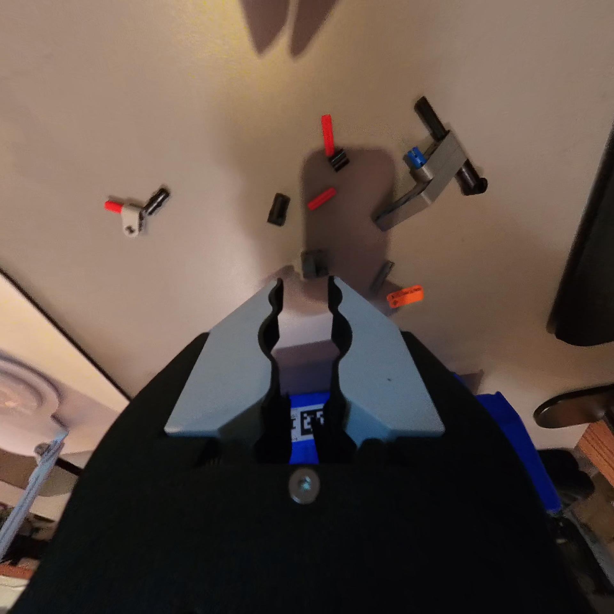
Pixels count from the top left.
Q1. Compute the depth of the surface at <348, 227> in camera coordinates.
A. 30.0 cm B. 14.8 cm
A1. B

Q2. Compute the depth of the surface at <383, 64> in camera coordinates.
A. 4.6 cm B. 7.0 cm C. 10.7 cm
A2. C

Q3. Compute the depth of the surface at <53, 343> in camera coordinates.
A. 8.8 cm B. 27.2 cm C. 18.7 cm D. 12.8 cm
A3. C

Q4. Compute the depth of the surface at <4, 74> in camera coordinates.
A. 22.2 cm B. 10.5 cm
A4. B

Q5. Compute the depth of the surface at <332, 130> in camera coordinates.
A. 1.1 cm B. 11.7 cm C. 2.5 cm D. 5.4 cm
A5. B

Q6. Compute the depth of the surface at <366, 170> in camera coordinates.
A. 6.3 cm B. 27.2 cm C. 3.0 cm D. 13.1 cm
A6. D

